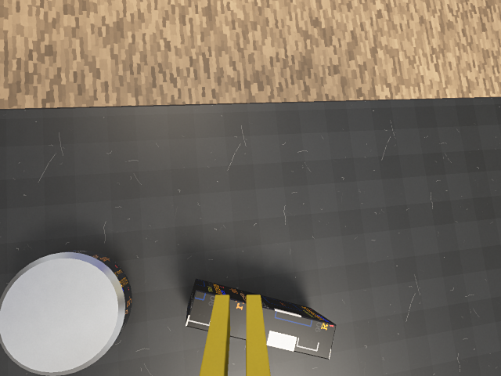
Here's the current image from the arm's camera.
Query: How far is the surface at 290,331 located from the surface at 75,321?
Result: 15 cm.
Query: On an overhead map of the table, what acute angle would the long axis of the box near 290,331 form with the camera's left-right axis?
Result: 15 degrees.
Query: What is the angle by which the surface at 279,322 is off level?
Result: 0 degrees.
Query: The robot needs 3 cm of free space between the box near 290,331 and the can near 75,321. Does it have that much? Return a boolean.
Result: True
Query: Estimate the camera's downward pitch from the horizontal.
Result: 77 degrees.
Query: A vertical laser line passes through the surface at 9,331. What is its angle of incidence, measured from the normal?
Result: 0 degrees.
